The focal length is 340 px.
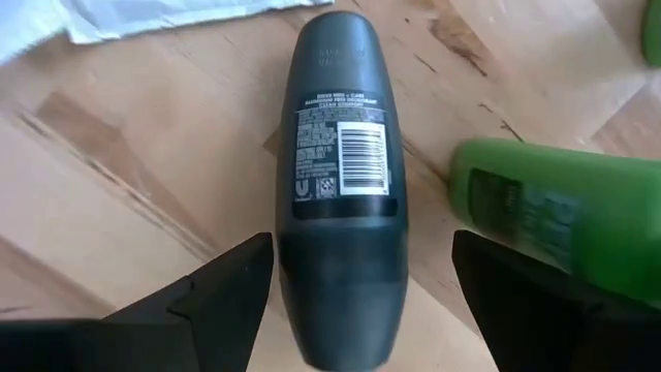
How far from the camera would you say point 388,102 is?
111 mm

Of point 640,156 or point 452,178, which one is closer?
point 452,178

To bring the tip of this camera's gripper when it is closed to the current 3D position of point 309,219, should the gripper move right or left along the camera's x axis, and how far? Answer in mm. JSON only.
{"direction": "left", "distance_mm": 19}

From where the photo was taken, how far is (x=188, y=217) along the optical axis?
0.428 feet

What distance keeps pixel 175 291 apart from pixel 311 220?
4.2 centimetres

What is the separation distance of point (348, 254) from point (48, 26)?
11.6cm

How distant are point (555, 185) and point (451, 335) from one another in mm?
104

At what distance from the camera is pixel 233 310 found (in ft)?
0.24

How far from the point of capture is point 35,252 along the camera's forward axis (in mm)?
125

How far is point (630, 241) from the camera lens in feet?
0.22

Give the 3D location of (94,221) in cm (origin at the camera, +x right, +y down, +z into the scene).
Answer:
(-9.2, 1.3, 12.5)

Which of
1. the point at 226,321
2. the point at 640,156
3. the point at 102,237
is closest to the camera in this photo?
the point at 226,321

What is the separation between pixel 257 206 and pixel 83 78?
0.07 metres

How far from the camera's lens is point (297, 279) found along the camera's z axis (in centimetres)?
10.2

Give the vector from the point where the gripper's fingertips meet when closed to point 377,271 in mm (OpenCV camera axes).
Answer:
(1, 7, -8)

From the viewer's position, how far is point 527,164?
0.10 meters

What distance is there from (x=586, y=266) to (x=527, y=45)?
0.10m

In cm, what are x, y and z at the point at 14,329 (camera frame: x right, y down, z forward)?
(-3.3, 1.5, 3.4)

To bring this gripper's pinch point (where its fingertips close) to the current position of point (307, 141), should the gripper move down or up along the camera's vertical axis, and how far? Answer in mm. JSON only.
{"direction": "up", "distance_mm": 32}

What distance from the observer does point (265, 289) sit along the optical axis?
0.319 ft

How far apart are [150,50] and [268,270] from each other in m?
0.09

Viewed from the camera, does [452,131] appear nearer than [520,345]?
No

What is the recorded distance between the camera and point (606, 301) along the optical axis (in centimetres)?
6.2

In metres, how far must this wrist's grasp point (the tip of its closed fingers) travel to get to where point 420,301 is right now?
0.06

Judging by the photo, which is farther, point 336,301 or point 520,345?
point 336,301

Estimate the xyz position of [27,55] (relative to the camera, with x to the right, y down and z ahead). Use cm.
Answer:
(-10.3, -4.3, 11.0)

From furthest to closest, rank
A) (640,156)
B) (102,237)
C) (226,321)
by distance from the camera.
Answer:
(640,156) > (102,237) > (226,321)
